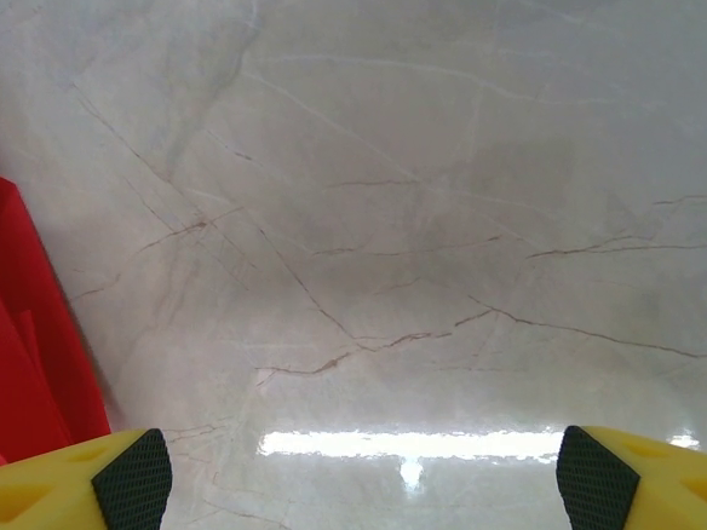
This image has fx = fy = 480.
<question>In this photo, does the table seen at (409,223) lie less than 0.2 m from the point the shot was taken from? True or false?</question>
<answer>True.</answer>
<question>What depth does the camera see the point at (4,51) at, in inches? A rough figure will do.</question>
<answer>6 in or so.</answer>
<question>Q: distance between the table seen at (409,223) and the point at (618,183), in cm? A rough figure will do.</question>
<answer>Looks like 5 cm.</answer>
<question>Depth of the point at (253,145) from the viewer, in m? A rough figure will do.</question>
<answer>The depth is 0.13 m.</answer>
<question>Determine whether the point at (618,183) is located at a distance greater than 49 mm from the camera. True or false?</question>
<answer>True.</answer>
